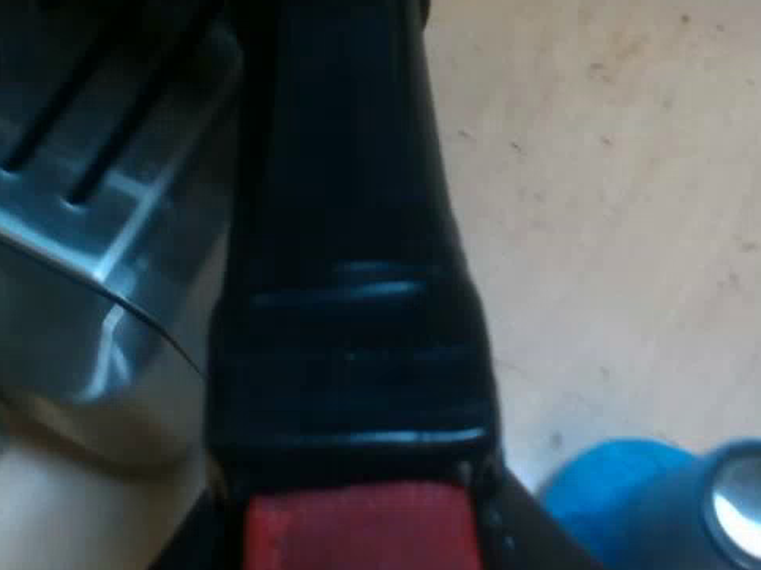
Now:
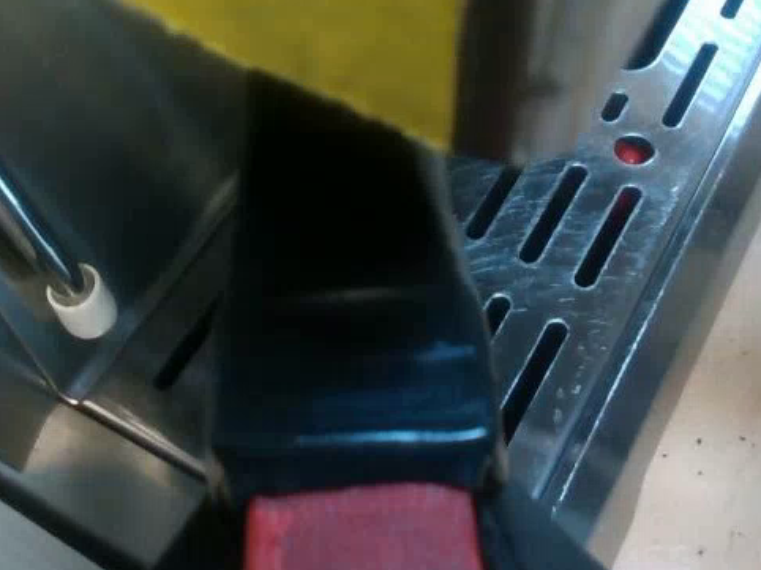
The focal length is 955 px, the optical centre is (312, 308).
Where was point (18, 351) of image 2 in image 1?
out of view
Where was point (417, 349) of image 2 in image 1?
moved
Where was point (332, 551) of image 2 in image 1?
moved
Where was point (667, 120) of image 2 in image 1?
out of view
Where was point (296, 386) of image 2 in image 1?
moved
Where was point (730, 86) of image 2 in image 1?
out of view
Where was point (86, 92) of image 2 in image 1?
out of view
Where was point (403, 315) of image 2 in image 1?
moved
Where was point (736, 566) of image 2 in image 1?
hidden
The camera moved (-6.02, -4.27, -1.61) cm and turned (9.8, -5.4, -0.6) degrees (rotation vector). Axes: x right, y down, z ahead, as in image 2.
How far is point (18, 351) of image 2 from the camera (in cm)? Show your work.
Same point in image 1: out of view, so can't triangulate
Depth by eye ≈ 22.1 cm
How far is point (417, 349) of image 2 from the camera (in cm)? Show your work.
Same point in image 1: it moved, so can't triangulate
Depth by eye ≈ 8.8 cm
